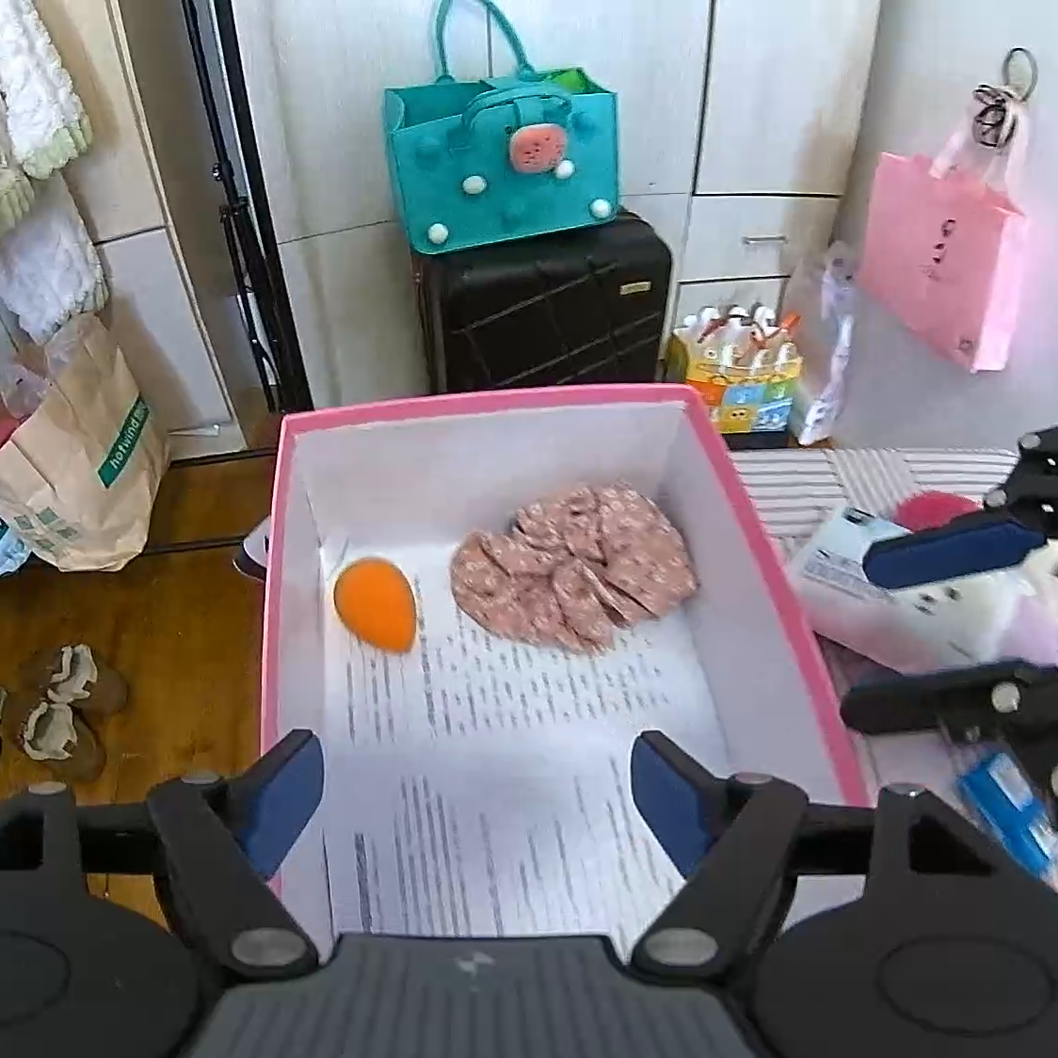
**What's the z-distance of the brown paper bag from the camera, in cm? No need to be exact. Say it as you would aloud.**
Ninety-two centimetres

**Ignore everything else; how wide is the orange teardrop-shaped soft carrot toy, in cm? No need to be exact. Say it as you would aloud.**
Four centimetres

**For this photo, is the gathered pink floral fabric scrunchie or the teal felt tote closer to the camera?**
The gathered pink floral fabric scrunchie

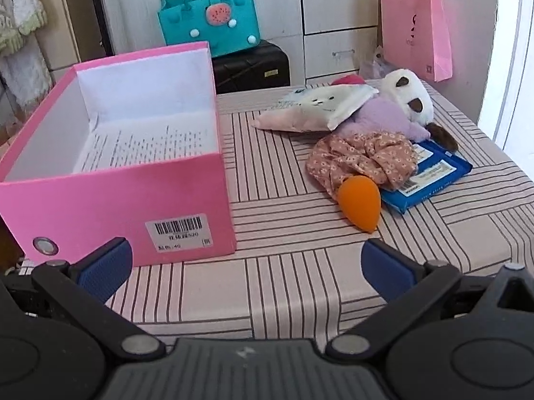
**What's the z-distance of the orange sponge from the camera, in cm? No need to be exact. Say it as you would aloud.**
Thirty-one centimetres

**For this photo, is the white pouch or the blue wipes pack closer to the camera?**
The blue wipes pack

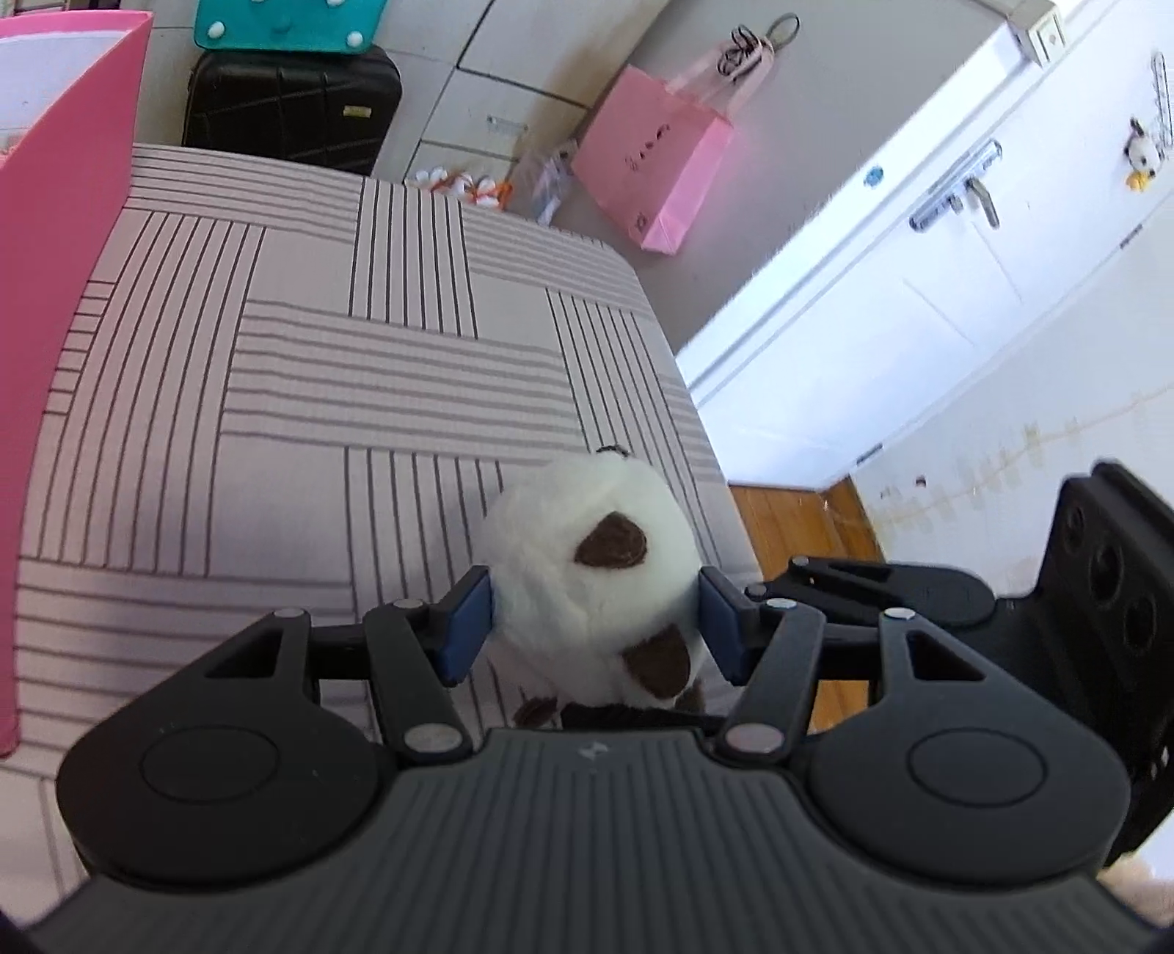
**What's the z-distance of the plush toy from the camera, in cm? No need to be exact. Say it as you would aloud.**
Thirteen centimetres

